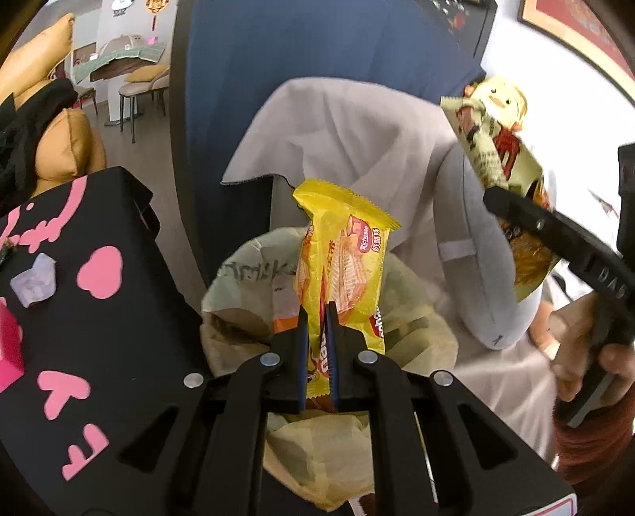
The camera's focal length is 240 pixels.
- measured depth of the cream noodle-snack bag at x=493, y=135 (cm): 12.9
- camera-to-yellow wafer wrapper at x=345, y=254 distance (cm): 12.8
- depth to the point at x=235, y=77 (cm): 29.1
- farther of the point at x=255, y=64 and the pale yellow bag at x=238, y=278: point at x=255, y=64
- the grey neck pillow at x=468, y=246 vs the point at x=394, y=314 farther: point at x=394, y=314
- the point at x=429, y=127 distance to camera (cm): 24.0
